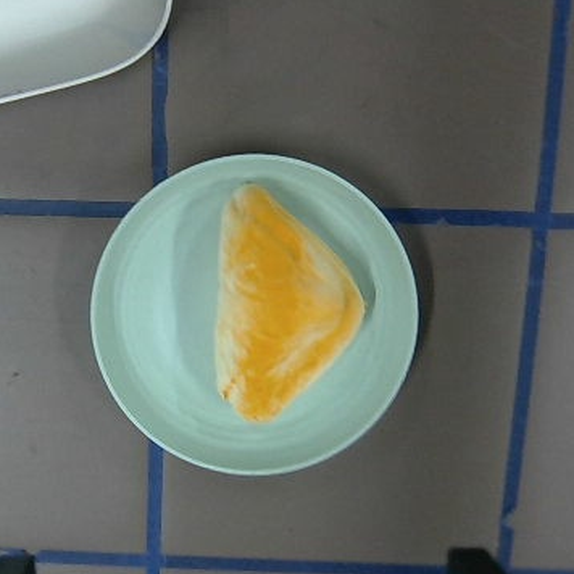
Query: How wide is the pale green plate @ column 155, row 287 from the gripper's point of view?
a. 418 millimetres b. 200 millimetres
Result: b
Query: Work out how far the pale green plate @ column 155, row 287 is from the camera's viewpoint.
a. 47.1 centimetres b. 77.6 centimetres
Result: a
